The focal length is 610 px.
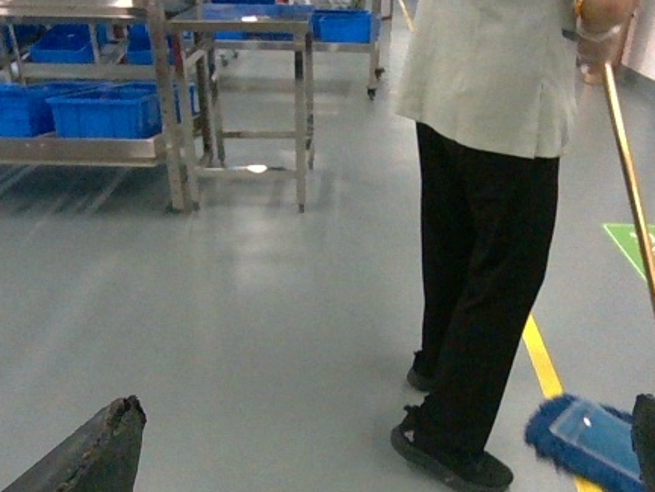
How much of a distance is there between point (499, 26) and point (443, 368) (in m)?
0.670

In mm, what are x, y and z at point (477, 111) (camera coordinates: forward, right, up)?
(1035, 251, 225)

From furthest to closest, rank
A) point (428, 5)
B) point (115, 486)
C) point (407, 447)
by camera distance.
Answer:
point (407, 447) → point (428, 5) → point (115, 486)

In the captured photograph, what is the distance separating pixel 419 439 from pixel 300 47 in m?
1.605

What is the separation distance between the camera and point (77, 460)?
79 millimetres

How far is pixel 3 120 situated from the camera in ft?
8.005

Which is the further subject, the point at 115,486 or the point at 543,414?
the point at 543,414

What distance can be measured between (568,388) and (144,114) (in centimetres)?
183.7

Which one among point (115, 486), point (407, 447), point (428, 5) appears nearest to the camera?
point (115, 486)

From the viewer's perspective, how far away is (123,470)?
89mm

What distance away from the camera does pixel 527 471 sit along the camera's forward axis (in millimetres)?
1355

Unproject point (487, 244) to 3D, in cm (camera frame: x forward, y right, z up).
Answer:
(114.9, 30.2, 0.1)

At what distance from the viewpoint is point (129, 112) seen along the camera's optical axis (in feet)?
7.760

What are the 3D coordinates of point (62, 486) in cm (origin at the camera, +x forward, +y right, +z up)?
(7.4, -3.3, -3.0)

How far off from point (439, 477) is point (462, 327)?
36.8cm

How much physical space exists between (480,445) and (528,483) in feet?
0.515

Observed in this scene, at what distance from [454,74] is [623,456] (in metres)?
0.915

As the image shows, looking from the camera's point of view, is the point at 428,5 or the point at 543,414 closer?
the point at 428,5

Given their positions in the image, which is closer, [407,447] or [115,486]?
[115,486]

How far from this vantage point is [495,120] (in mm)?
1027

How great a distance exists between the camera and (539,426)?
1.469m

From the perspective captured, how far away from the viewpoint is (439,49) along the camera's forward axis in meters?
1.095

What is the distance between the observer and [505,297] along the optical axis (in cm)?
116.5
